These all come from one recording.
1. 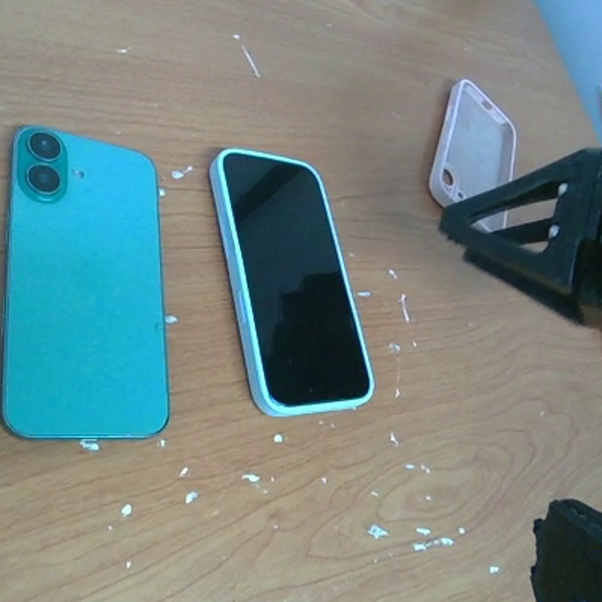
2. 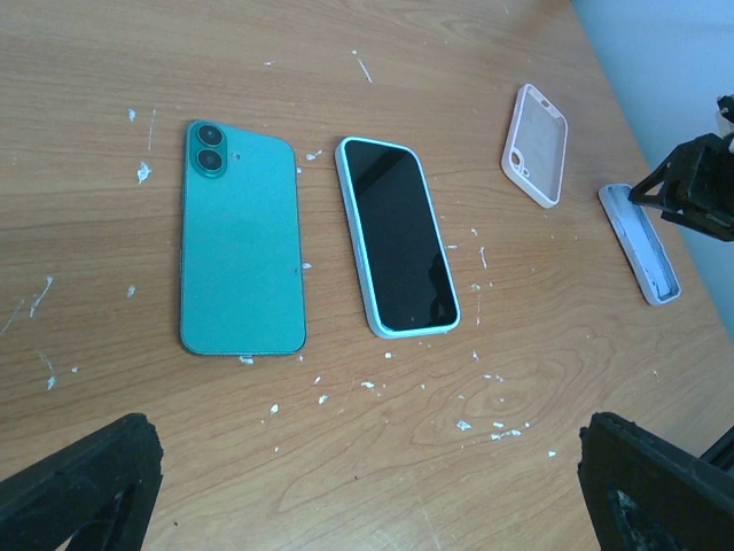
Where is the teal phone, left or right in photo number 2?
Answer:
left
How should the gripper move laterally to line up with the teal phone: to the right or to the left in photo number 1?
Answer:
left
